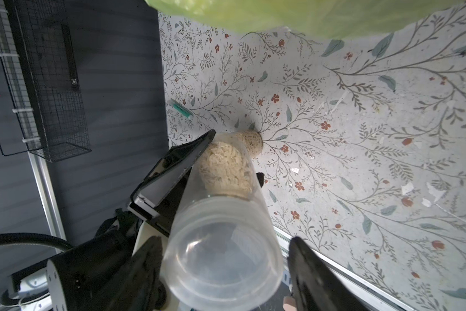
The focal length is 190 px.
Q1. For alignment with the yellow-green bag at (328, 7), how should the TCP move sideways and vertically in the tool frame?
(A) left 38 millimeters and up 98 millimeters
(B) right 38 millimeters and up 98 millimeters
(C) right 38 millimeters and down 98 millimeters
(D) left 38 millimeters and down 98 millimeters
A1. (B)

Q2. Quick check: fingertips to the yellow-green bag, along the approach axis, how far?
(A) 22 millimeters
(B) 34 millimeters
A2. (A)

